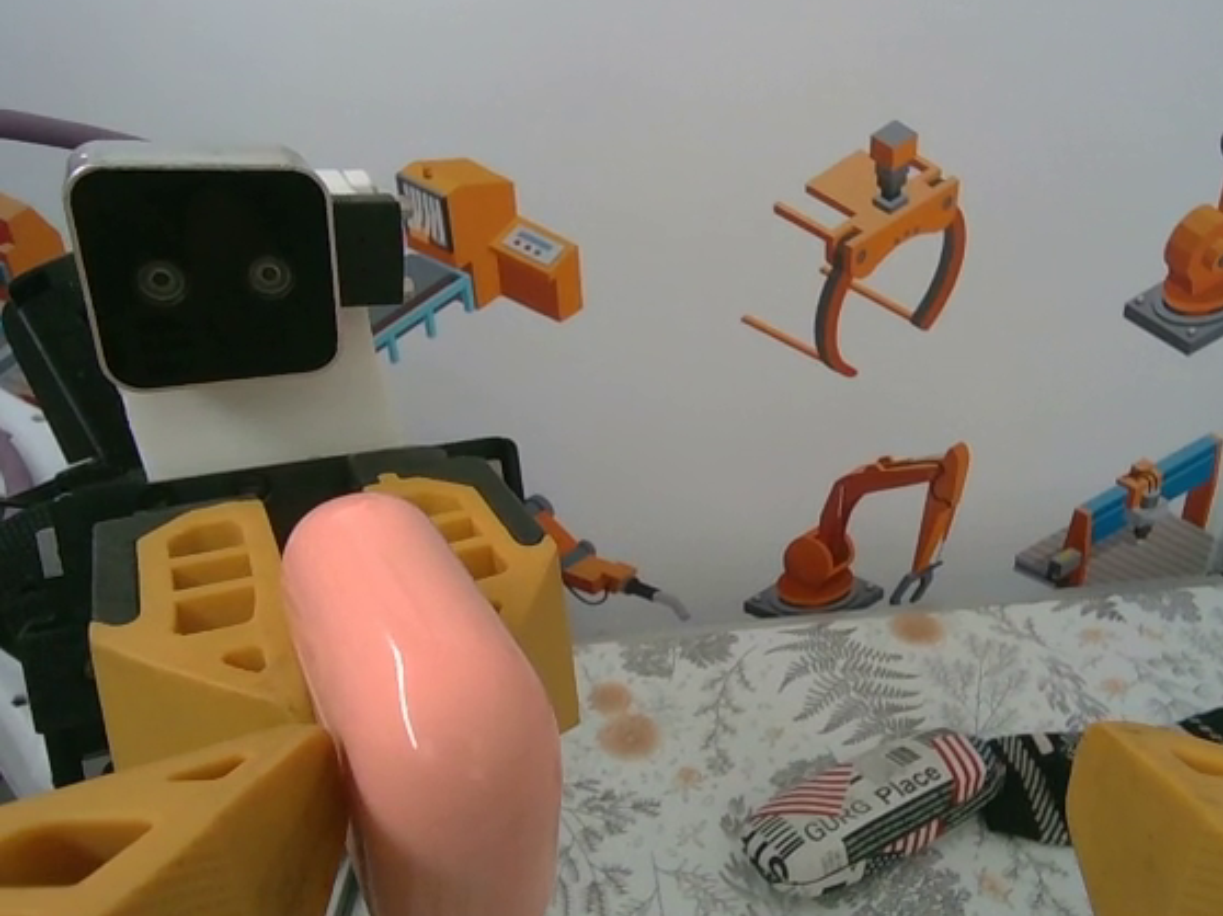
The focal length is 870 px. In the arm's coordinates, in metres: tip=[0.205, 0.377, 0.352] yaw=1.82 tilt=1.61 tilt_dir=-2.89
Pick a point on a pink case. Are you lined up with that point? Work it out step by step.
Pink case: pixel (435, 708)
Going straight down, the gripper lands: below the picture
Gap right in the picture ≈ -0.028 m
Gap up in the picture ≈ -0.002 m
Picture right, in the arm's axes = (cos(yaw), sin(yaw)) = (cos(1.82), sin(1.82)) = (-0.247, 0.969)
Picture up, in the arm's axes = (-sin(yaw), cos(yaw)) = (-0.969, -0.247)
Move = gap right · picture right + gap up · picture up = -0.028 · (-0.247, 0.969) + (-0.002) · (-0.969, -0.247) = (0.009, -0.027) m
Goal = tip + move = (0.205, 0.377) + (0.009, -0.027) = (0.214, 0.350) m
Distance to move = √(0.009² + (-0.027)²) = 0.028 m
Lined up (within 0.02 m)? 0.028 ≥ 0.02, so no
